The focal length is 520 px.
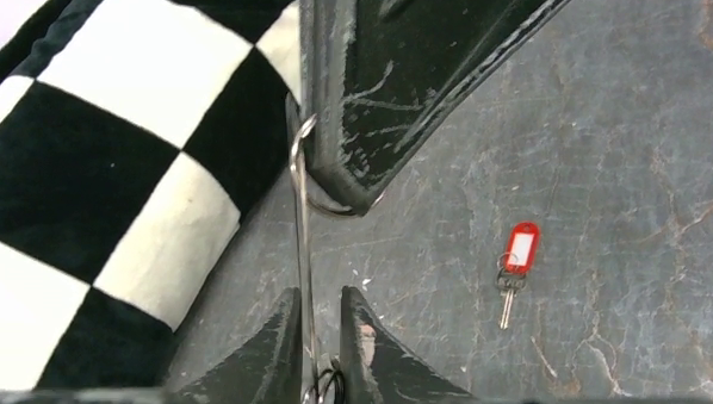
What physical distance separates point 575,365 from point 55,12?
2.024 ft

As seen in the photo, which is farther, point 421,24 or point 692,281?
point 692,281

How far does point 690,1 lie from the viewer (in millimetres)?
497

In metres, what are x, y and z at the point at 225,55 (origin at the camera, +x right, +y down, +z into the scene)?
(-0.141, -0.156, 0.553)

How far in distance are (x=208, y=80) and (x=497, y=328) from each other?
373mm

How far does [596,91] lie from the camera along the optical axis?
48.8cm

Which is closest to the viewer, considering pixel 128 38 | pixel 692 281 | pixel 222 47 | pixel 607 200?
pixel 692 281

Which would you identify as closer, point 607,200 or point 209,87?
point 607,200

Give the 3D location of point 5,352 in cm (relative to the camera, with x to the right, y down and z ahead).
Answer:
(-30.1, 12.8, 41.5)

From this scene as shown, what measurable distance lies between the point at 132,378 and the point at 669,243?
1.533 ft

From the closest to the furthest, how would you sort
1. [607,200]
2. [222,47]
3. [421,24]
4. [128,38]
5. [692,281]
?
1. [421,24]
2. [692,281]
3. [607,200]
4. [128,38]
5. [222,47]

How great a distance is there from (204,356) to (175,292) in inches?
3.13

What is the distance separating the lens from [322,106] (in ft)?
0.326

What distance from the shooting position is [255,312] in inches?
20.74

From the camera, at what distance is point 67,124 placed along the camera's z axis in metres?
0.470

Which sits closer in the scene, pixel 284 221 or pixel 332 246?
pixel 332 246

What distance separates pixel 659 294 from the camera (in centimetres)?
36.3

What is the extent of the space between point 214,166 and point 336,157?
1.485ft

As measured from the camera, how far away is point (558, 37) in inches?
21.64

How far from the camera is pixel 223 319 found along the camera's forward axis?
543 mm

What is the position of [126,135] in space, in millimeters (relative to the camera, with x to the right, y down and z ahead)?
(-219, -63, 482)

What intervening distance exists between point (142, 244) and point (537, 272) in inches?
13.66

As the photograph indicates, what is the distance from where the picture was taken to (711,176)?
15.55 inches
